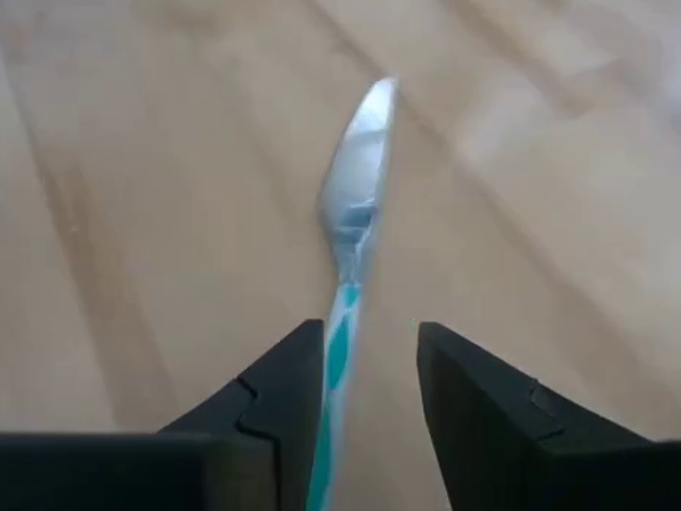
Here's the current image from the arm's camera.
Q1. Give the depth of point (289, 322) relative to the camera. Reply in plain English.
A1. Point (289, 322) appears at a camera distance of 5 inches.

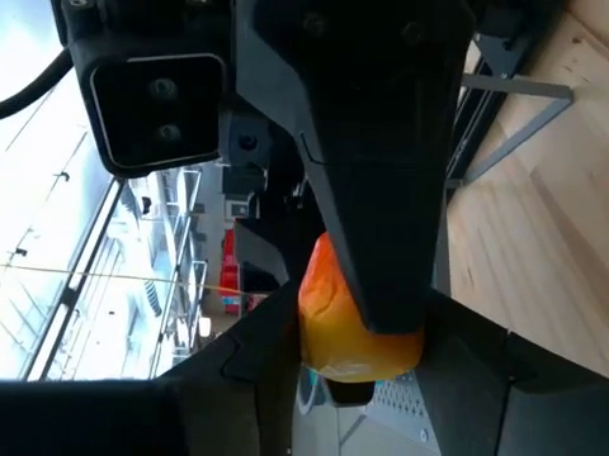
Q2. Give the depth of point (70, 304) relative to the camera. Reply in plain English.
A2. Point (70, 304) appears at a camera distance of 154 inches.

